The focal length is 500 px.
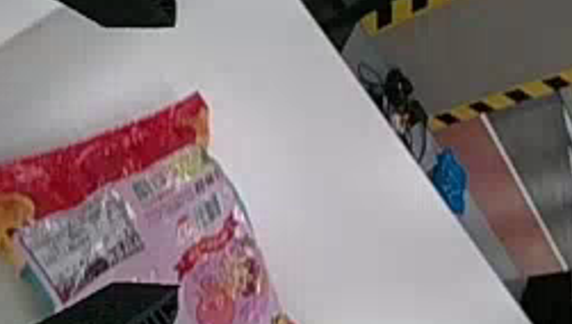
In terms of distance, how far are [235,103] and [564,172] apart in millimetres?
5849

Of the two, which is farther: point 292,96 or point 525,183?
point 525,183

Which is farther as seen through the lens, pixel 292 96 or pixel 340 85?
pixel 340 85

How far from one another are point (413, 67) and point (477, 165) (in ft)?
3.415

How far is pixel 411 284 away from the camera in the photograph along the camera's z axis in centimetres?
62.2

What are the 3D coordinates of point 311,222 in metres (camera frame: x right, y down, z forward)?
(0.027, 0.061, 0.503)

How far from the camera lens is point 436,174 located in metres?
2.392

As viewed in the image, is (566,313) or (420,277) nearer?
(420,277)

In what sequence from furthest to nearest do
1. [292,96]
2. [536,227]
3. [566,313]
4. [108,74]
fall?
[536,227] → [566,313] → [292,96] → [108,74]

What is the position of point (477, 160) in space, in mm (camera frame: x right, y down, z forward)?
(1236, -7, 3056)

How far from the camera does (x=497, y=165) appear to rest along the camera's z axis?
3242 mm

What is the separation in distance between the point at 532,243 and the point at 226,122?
3708mm

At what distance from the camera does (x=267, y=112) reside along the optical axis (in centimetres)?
49.8

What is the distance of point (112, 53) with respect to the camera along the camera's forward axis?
377mm

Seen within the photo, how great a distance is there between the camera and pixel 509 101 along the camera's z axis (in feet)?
7.479

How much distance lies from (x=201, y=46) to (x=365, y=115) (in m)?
0.272

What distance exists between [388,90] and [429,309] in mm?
1747

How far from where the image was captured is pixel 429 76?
2.358 m

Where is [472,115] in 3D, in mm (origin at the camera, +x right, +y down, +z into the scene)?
(954, -239, 2415)

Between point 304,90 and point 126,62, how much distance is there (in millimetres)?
220

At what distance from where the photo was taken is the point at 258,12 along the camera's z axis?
522mm

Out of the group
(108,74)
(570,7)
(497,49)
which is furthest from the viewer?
(497,49)

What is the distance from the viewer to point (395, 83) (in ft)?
7.563
